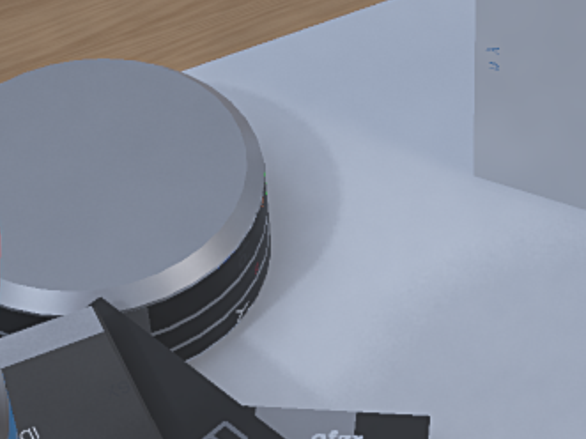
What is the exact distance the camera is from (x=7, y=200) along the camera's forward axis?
55.4 centimetres

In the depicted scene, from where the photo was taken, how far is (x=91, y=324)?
509 millimetres

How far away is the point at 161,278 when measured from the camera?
0.536 metres

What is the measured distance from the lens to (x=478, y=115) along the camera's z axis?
58.1 centimetres

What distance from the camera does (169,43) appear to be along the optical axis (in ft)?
5.218

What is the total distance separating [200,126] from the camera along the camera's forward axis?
56.7cm

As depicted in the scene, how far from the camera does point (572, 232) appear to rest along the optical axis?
0.584 m

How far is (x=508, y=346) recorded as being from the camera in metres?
0.561
